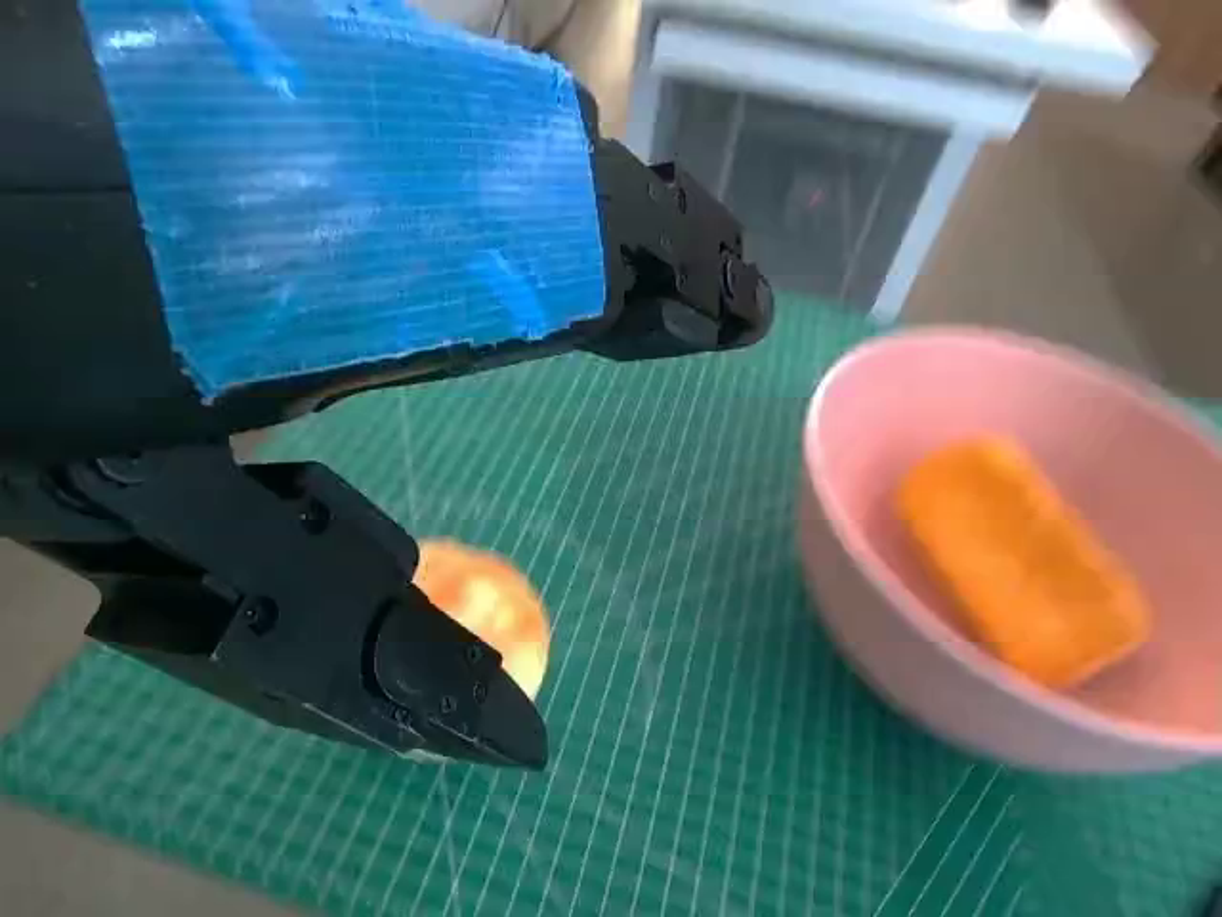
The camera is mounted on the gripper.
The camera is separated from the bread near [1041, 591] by 294 mm.
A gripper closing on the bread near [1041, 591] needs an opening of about 61 mm.
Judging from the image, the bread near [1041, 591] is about 108 mm long.
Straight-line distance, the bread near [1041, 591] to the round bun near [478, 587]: 219 mm.
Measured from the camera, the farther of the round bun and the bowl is the bowl.
